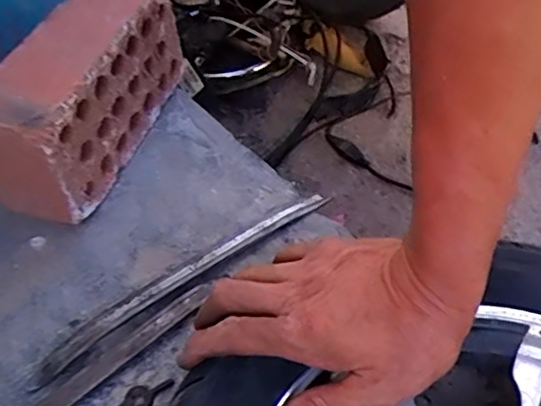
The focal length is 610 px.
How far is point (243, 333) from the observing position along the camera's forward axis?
34.8cm

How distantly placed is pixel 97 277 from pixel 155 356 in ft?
0.304

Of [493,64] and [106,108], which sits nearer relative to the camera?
[493,64]

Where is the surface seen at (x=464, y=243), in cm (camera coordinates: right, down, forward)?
(10.0, 2.1, 31.4)

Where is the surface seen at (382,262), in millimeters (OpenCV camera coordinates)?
(67, 35, 365)

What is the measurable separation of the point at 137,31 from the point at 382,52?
0.834 meters

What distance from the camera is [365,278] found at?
0.357 meters

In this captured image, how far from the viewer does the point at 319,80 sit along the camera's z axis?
124.0 cm

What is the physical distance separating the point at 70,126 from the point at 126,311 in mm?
154

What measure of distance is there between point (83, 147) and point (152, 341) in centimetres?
17.3

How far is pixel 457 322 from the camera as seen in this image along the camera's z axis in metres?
0.330

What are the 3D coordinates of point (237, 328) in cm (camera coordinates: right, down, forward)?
(-1.9, 7.2, 35.1)

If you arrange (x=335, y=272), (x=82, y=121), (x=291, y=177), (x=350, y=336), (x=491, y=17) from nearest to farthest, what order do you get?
(x=491, y=17) → (x=350, y=336) → (x=335, y=272) → (x=82, y=121) → (x=291, y=177)

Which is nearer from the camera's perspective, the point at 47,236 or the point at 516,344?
the point at 516,344

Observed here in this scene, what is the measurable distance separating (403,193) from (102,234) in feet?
2.125

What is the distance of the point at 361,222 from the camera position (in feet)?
3.273

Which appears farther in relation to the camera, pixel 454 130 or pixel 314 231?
pixel 314 231

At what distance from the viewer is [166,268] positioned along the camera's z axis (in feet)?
1.623

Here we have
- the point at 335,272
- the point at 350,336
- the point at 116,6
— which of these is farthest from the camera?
the point at 116,6

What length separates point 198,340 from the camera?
1.194ft

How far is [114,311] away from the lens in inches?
18.01

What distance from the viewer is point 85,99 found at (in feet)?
1.648

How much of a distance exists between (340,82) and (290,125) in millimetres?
159
